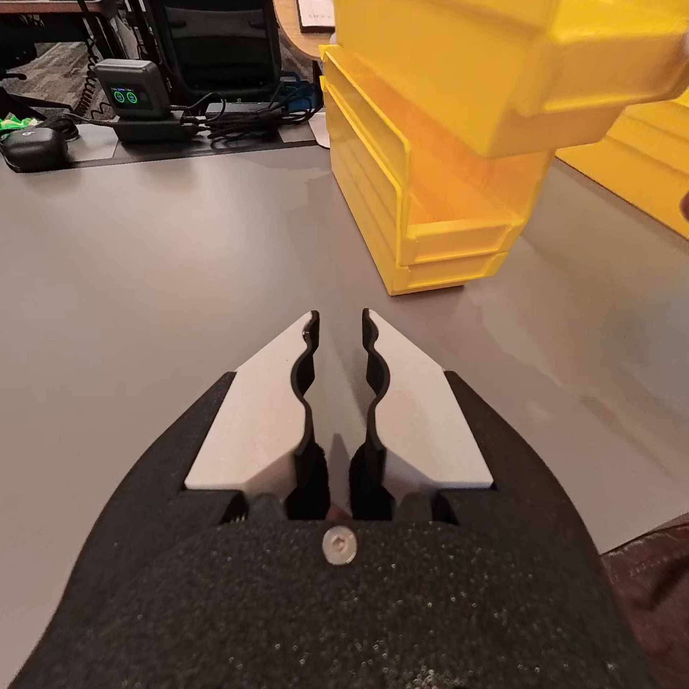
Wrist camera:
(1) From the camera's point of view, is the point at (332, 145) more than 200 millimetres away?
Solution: Yes
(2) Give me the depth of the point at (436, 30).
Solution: 151 millimetres
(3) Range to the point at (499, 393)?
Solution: 216 millimetres
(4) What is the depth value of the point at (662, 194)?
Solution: 350 millimetres
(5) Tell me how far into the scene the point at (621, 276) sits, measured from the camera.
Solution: 299 millimetres
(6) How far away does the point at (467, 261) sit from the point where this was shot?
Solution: 233 millimetres
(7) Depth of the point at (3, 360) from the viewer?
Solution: 223 millimetres
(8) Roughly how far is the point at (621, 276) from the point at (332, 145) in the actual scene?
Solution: 353 millimetres
